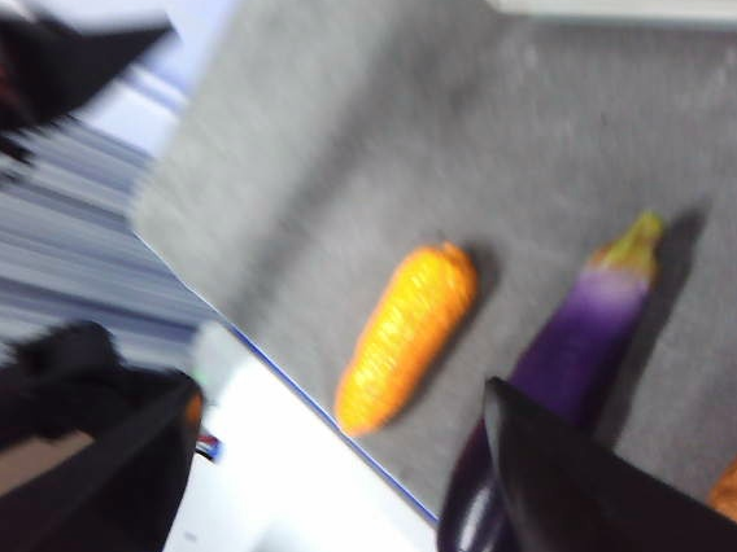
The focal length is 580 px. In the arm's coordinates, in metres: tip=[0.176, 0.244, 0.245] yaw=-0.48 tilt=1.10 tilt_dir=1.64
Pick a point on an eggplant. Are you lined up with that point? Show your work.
Eggplant: at (571, 345)
Spot straight below the gripper: (699, 493)
Gap right in the picture ≈ -0.025 m
Gap up in the picture ≈ 0.064 m
Picture right, in the arm's axes = (cos(yaw), sin(yaw)) = (cos(-0.48), sin(-0.48)) = (0.887, -0.462)
Picture up, in the arm's axes = (-sin(yaw), cos(yaw)) = (0.462, 0.887)
Move = gap right × picture right + gap up × picture up = -0.025 × (0.887, -0.462) + 0.064 × (0.462, 0.887) = (0.007, 0.068) m
Goal = tip + move = (0.176, 0.244) + (0.007, 0.068) = (0.183, 0.312) m
Distance to move = √(0.007² + 0.068²) = 0.068 m
Lined up (within 0.02 m)? 0.068 ≥ 0.02, so no
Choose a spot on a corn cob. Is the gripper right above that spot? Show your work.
Corn cob: at (409, 333)
Spot straight below the gripper: (699, 493)
Gap right in the picture ≈ -0.120 m
Gap up in the picture ≈ 0.093 m
Picture right, in the arm's axes = (cos(yaw), sin(yaw)) = (cos(-0.48), sin(-0.48)) = (0.887, -0.462)
Picture up, in the arm's axes = (-sin(yaw), cos(yaw)) = (0.462, 0.887)
Move = gap right × picture right + gap up × picture up = -0.120 × (0.887, -0.462) + 0.093 × (0.462, 0.887) = (-0.063, 0.138) m
Goal = tip + move = (0.176, 0.244) + (-0.063, 0.138) = (0.113, 0.382) m
Distance to move = √((-0.063)² + 0.138²) = 0.152 m
Lined up (within 0.02 m)? 0.152 ≥ 0.02, so no
